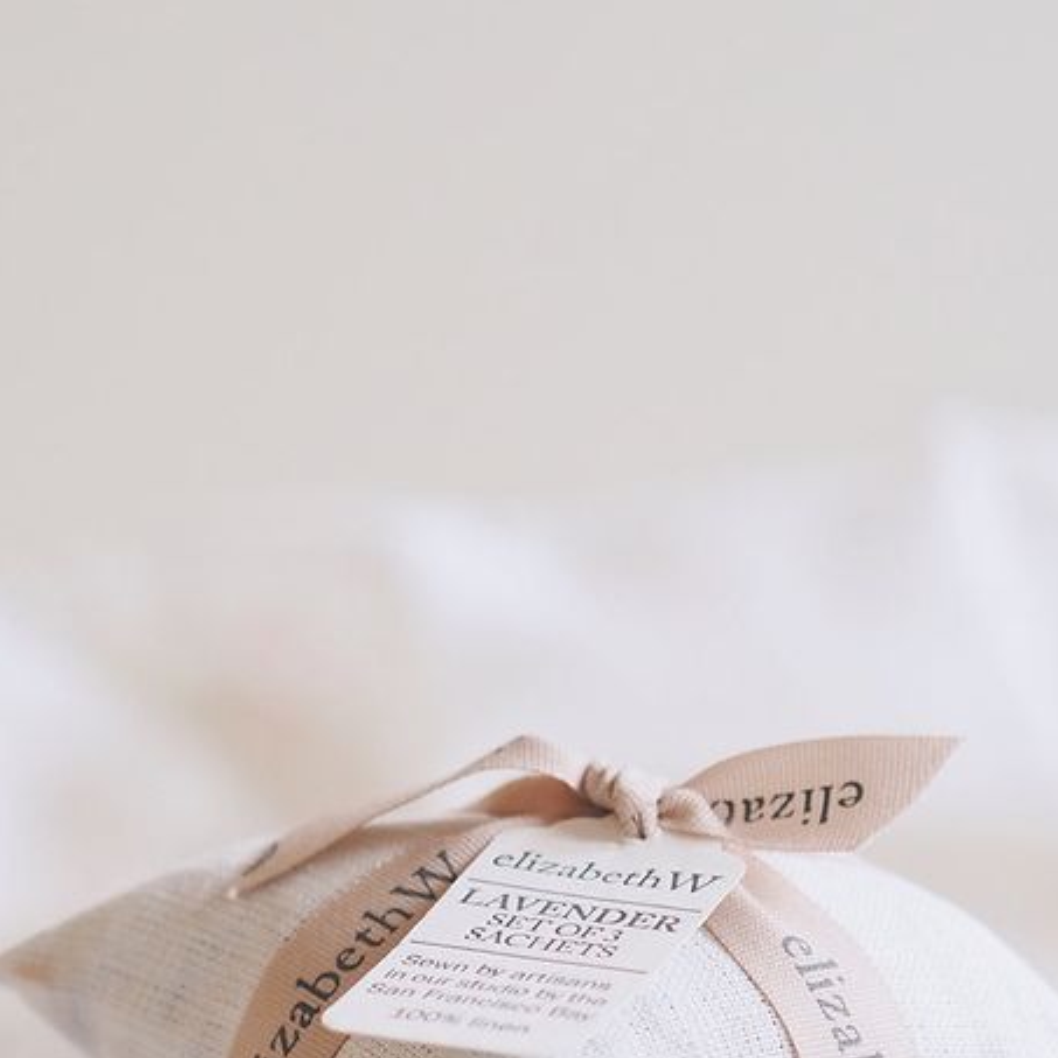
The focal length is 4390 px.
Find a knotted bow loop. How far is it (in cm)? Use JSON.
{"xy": [704, 802], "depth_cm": 48.8}
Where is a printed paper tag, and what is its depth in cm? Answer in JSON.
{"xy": [538, 940], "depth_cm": 46.0}
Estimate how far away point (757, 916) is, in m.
0.474
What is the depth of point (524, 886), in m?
0.472
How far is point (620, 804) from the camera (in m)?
0.484
